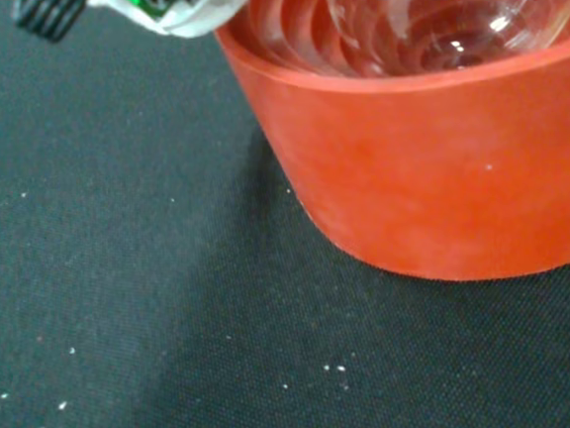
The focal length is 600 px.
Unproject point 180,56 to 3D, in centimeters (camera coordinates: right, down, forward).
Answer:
(-3.5, -5.2, 20.3)

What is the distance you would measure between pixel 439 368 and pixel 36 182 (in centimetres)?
13.2

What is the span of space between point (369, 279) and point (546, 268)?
3.5 cm

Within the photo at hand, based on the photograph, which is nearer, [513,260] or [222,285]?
[513,260]

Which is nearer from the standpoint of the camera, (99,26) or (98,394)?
(98,394)

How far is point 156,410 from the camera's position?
12.4 centimetres

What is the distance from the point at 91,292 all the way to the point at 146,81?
0.264 ft

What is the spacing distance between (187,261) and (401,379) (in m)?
0.060

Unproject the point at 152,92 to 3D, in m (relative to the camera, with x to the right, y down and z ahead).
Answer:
(-0.042, -0.039, 0.196)

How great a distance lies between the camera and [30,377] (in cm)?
13.9

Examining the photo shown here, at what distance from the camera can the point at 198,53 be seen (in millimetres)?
201

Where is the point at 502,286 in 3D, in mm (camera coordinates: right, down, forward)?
(42, 14, 117)

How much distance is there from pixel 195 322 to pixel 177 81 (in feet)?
0.298

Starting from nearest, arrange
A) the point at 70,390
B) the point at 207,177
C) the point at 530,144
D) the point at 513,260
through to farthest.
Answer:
the point at 530,144
the point at 513,260
the point at 70,390
the point at 207,177

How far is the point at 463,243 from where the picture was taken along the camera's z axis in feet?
0.362

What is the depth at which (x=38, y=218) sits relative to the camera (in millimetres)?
173

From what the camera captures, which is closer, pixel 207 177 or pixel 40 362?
pixel 40 362

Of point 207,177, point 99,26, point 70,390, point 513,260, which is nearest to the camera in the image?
point 513,260

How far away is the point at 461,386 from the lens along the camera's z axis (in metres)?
0.108

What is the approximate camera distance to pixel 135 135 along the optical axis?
0.604 feet

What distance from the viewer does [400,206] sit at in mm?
107

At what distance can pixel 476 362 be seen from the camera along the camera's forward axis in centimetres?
10.9
